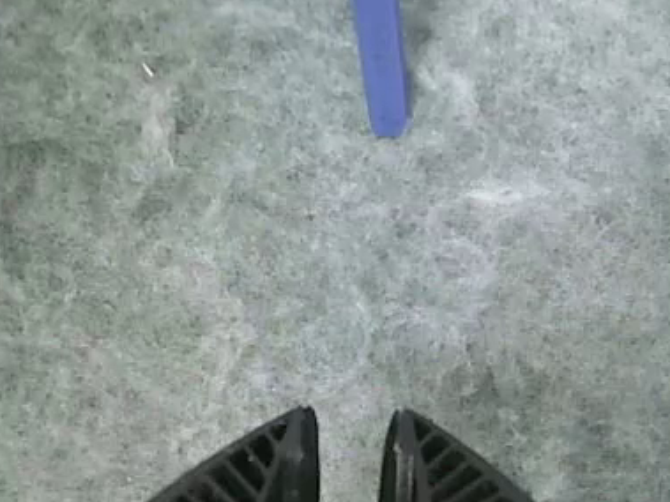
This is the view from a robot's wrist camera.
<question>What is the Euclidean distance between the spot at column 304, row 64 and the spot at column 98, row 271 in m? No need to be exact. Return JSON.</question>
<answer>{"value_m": 0.06}</answer>
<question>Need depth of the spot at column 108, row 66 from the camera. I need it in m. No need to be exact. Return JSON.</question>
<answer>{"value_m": 0.18}</answer>
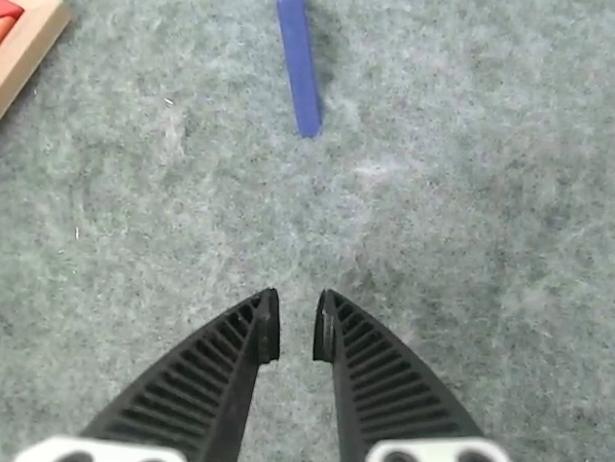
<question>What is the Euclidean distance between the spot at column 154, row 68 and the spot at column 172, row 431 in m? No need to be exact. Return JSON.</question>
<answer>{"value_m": 0.14}</answer>
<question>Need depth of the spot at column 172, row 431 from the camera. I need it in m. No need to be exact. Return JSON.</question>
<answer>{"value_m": 0.09}</answer>
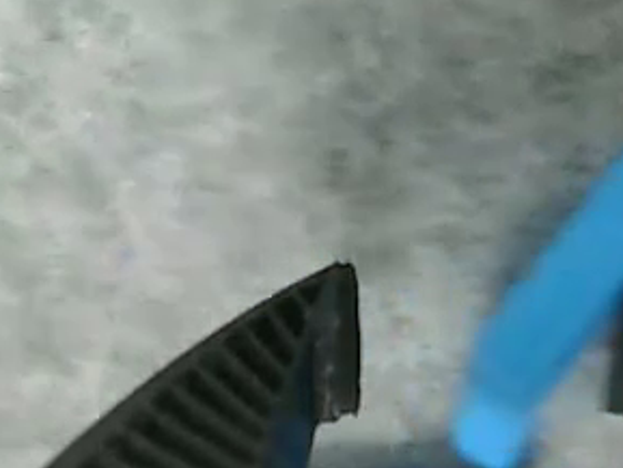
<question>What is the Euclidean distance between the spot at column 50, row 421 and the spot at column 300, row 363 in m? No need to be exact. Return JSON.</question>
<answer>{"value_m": 0.06}</answer>
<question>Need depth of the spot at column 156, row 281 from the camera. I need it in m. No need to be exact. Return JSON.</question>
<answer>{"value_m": 0.14}</answer>
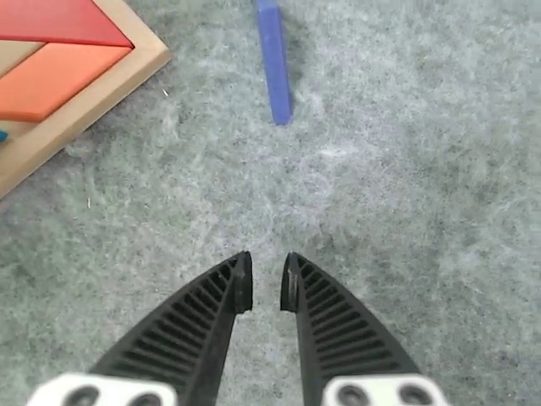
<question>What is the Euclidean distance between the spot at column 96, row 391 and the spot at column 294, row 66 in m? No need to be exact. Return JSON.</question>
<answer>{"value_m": 0.15}</answer>
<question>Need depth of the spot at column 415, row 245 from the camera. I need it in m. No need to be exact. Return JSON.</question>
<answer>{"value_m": 0.17}</answer>
